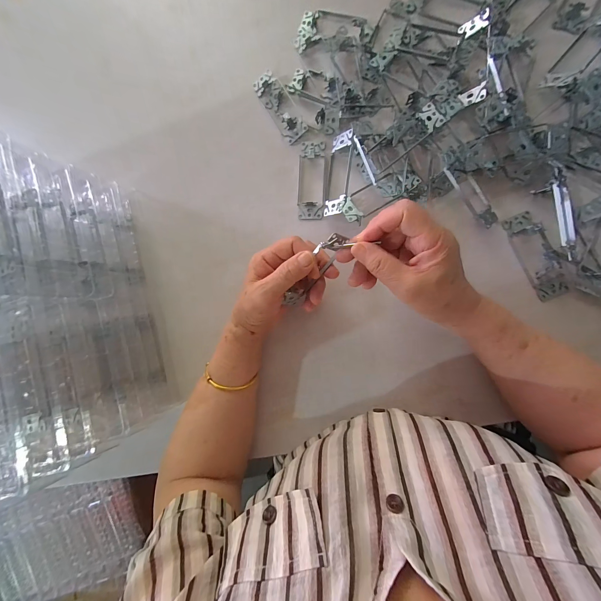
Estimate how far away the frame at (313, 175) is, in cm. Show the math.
Endpoints: (313, 141), (310, 220)
True size ≈ 10.6 cm
Size in pixels = sqrt((313 - 310)^2 + (220 - 141)^2) = 79 px
Focal length ≈ 270 px
Distance from the camera = focal length * true size / size in pixels = 270 * 10.6 / 79 = 36.2 cm
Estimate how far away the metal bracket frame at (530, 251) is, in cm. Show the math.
Endpoints: (514, 215), (558, 297)
True size ≈ 11.0 cm
Size in pixels = sqrt((558 - 514)^2 + (297 - 215)^2) = 93 px
Distance from the camera = focal length * true size / size in pixels = 270 * 11.0 / 93 = 31.9 cm
